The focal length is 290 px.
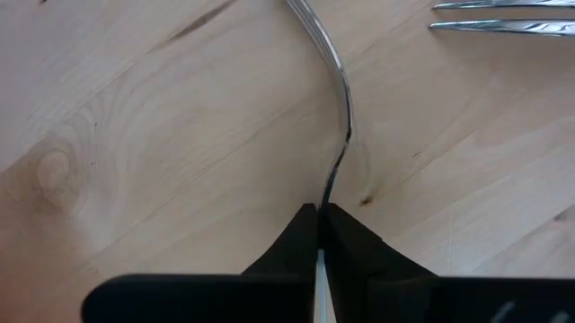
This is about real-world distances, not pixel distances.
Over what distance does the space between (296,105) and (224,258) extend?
66 millimetres

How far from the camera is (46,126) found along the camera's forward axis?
0.350 ft

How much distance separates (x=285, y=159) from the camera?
0.360 feet

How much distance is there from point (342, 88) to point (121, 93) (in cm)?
8.1

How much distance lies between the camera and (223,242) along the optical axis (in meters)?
0.12

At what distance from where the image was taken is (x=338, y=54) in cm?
10.4

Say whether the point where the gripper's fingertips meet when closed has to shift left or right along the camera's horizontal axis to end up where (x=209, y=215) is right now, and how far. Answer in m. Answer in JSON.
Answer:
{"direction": "left", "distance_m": 0.041}

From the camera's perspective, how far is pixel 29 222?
0.11m

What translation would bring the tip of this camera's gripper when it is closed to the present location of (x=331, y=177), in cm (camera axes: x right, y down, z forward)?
(0.6, -1.4, 0.1)

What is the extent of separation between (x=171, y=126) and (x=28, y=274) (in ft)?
0.28

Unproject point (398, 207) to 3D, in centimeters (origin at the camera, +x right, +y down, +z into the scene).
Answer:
(4.2, 1.7, 11.3)

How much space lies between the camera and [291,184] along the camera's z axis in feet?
0.36

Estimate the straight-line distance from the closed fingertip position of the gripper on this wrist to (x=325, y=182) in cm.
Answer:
1.3

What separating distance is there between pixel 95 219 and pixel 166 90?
0.06 m

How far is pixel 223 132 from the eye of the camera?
0.354 ft

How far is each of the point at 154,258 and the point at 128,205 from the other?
2.4 centimetres

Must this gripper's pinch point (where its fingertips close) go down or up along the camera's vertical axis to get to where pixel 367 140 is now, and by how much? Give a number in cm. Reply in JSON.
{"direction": "up", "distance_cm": 2.8}

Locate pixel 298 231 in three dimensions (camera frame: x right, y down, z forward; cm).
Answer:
(0.2, 1.8, 7.9)

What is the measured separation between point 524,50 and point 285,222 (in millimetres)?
108

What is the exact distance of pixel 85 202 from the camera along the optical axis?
11.2cm

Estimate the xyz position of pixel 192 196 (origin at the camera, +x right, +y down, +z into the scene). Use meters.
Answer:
(-0.037, 0.012, 0.112)

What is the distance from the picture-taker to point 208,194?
0.11 meters
